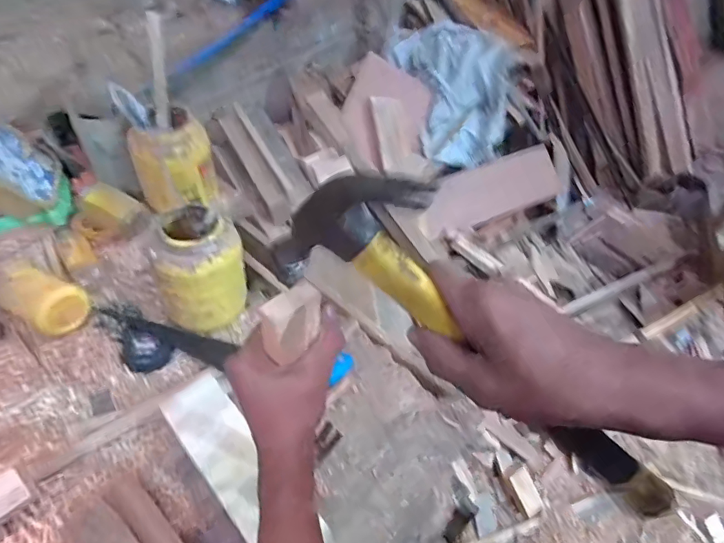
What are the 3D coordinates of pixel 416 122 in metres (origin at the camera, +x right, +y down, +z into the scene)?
(0.170, -0.461, 1.490)

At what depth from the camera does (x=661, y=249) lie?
6.990ft

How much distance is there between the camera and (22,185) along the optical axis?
0.946 meters

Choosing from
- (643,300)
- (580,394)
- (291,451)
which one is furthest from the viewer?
(643,300)

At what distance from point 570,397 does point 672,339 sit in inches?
71.50

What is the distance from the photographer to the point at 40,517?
2.265ft

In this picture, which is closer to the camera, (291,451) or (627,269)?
(291,451)

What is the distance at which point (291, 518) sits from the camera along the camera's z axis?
378mm

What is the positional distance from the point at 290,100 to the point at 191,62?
0.947 feet

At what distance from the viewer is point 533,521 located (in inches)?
52.12

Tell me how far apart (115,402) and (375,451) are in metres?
0.446

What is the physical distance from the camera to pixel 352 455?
30.53 inches

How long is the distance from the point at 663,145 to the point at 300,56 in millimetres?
1729

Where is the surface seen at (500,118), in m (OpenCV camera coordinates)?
(0.455, -0.499, 1.566)

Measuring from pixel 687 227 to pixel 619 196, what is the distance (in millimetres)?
340

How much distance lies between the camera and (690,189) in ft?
7.208

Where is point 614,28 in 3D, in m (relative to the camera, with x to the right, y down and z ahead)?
(1.032, -0.991, 1.940)

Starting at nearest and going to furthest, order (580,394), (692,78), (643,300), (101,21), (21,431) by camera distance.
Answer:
(580,394), (21,431), (101,21), (643,300), (692,78)

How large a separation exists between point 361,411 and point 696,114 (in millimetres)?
2432

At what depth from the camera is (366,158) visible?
1.459 meters

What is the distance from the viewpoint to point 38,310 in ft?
2.662

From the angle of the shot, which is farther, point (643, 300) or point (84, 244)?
point (643, 300)

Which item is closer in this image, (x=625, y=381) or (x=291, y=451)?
(x=625, y=381)
